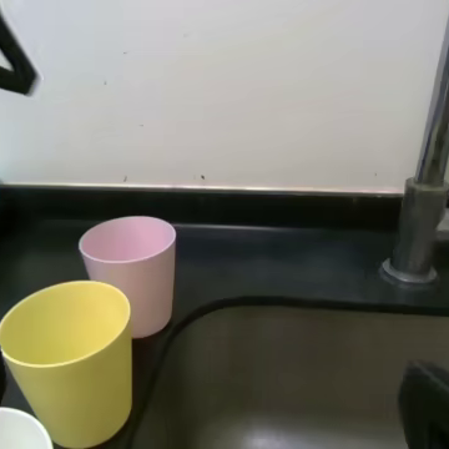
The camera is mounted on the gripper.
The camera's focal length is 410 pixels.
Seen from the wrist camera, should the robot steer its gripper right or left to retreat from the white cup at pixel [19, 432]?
right

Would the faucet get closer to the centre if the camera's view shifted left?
no

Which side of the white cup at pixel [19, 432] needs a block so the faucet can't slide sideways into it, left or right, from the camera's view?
right

